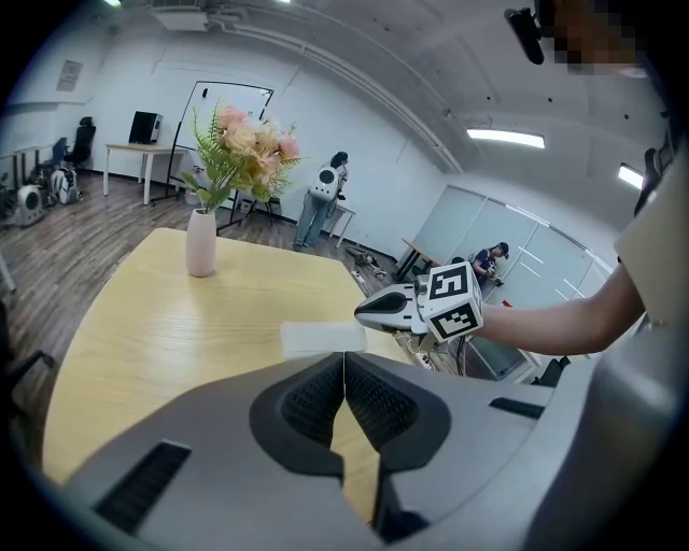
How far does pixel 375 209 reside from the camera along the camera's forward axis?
3.338 meters

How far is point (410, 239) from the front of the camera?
3.933 m

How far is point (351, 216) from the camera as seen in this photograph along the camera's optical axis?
3.152 meters

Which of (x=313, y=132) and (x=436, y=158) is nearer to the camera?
(x=313, y=132)

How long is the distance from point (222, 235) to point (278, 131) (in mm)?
2062

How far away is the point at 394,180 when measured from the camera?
310.0 centimetres

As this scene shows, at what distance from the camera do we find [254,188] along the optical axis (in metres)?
0.219

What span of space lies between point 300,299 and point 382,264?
335.6 centimetres

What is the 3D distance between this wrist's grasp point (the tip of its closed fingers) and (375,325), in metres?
0.168

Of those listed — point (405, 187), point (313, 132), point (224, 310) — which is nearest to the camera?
point (224, 310)

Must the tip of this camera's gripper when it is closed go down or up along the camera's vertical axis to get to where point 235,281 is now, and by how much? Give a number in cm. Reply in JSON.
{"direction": "up", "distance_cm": 3.5}

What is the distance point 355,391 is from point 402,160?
3.915 meters

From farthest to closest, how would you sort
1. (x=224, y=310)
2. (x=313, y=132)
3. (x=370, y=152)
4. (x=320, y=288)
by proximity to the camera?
(x=370, y=152), (x=313, y=132), (x=320, y=288), (x=224, y=310)

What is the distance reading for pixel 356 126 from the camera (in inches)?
94.01

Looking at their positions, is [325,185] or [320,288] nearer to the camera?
[320,288]

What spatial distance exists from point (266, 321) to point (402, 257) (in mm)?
4206

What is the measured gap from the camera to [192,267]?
0.246 m

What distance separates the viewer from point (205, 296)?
0.243 meters

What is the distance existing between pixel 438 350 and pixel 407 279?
3322mm

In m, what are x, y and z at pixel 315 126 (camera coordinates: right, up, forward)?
(-0.477, 2.526, 2.234)

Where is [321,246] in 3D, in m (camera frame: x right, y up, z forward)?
(-0.387, 0.449, 2.781)

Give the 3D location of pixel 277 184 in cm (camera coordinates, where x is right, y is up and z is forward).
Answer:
(-10.6, 14.1, 23.1)

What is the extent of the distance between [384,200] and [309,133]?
6.457 feet

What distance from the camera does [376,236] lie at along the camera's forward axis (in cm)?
368.3

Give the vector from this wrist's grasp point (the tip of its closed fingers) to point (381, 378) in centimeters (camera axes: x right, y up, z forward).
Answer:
(1.1, 0.0, -3.7)

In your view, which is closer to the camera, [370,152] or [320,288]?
[320,288]

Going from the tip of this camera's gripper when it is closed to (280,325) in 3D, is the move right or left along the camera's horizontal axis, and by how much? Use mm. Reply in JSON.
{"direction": "left", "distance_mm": 123}
